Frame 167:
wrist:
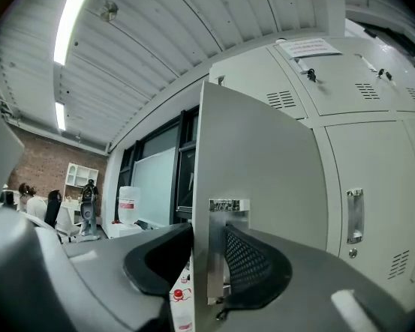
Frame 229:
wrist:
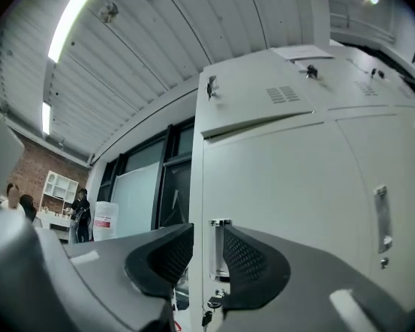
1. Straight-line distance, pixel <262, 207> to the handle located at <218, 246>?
Measured in 3D, the distance from pixel <262, 207> to the handle located at <218, 246> is 3.7 inches.
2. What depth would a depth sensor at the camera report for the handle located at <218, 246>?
The distance between the camera and the handle located at <218, 246> comes out to 6.3 inches.
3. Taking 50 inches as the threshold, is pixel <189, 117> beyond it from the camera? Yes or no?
yes
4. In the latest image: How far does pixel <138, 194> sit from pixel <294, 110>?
Measured point to point, pixel <294, 110> and pixel <138, 194> are 75.8 inches apart.
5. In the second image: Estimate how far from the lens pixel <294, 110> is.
Pixel <294, 110> sits 7.4 inches from the camera.
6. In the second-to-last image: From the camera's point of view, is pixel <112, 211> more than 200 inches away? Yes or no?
no
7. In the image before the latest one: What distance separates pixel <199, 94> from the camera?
The camera sees pixel <199, 94> at a depth of 57.9 inches.
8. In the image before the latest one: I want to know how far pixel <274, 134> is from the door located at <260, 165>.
As the crow flies, pixel <274, 134> to the door located at <260, 165> is 1.9 inches.
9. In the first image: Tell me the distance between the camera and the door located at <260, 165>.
The estimated depth of the door located at <260, 165> from the camera is 4.6 inches.
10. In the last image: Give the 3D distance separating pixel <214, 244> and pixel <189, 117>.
The vector from pixel <214, 244> to pixel <189, 117> has a length of 68.0 inches.
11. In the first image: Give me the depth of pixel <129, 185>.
From where the picture was taken, pixel <129, 185> is about 92.7 inches away.
